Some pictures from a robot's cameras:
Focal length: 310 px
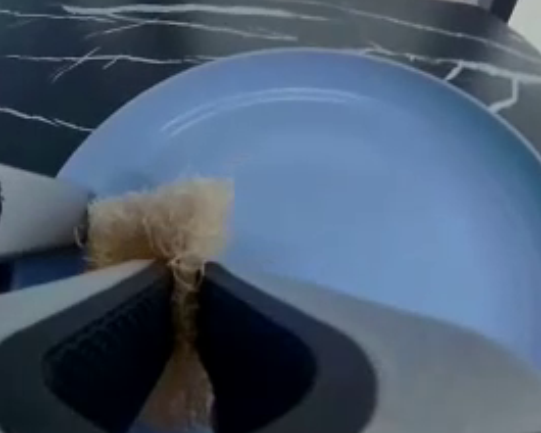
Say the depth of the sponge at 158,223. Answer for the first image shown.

around 4 inches

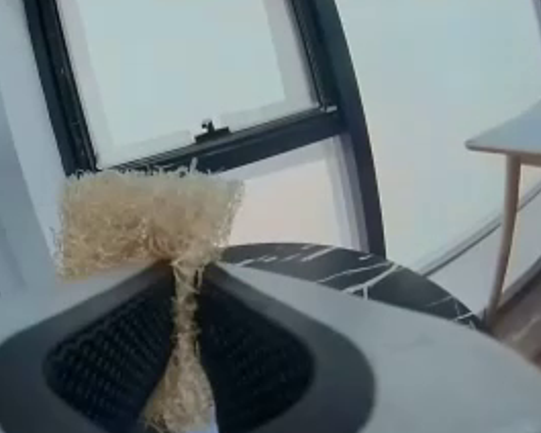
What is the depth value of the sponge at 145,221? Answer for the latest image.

around 4 inches

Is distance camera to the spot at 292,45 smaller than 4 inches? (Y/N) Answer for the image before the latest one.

N

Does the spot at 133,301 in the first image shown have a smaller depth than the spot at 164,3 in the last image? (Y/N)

Y

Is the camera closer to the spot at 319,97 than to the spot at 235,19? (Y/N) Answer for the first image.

Y

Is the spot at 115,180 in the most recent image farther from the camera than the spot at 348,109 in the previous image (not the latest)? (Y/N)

N

